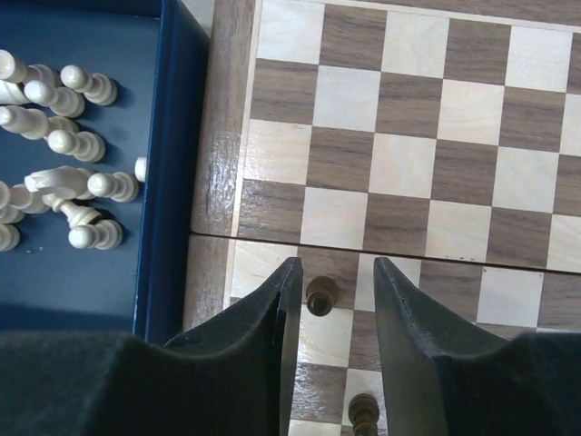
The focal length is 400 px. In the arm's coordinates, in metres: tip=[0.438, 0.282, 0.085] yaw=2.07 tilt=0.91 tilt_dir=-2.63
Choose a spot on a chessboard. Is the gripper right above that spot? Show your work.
Chessboard: at (482, 147)
Spot straight below the gripper: (339, 256)
Error right in the image ≈ 0.070 m
Error up in the image ≈ 0.054 m
Image right, in the arm's axes = (cos(yaw), sin(yaw)) = (cos(2.07), sin(2.07)) = (-0.479, 0.878)
Image up, in the arm's axes = (-sin(yaw), cos(yaw)) = (-0.878, -0.479)
Move = error right * image right + error up * image up = 0.070 * (-0.479, 0.878) + 0.054 * (-0.878, -0.479) = (-0.081, 0.036) m
Goal = tip + move = (0.438, 0.282) + (-0.081, 0.036) = (0.357, 0.318) m
Distance to move = sqrt((-0.081)^2 + 0.036^2) = 0.089 m
Lined up (within 0.02 m)? 0.089 >= 0.02, so no
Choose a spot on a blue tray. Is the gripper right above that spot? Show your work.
Blue tray: at (44, 286)
Spot straight below the gripper: (339, 256)
Error right in the image ≈ -0.166 m
Error up in the image ≈ -0.019 m
Image right, in the arm's axes = (cos(yaw), sin(yaw)) = (cos(2.07), sin(2.07)) = (-0.479, 0.878)
Image up, in the arm's axes = (-sin(yaw), cos(yaw)) = (-0.878, -0.479)
Move = error right * image right + error up * image up = -0.166 * (-0.479, 0.878) + (-0.019) * (-0.878, -0.479) = (0.096, -0.137) m
Goal = tip + move = (0.438, 0.282) + (0.096, -0.137) = (0.534, 0.145) m
Distance to move = sqrt(0.096^2 + (-0.137)^2) = 0.167 m
Lined up (within 0.02 m)? 0.167 >= 0.02, so no
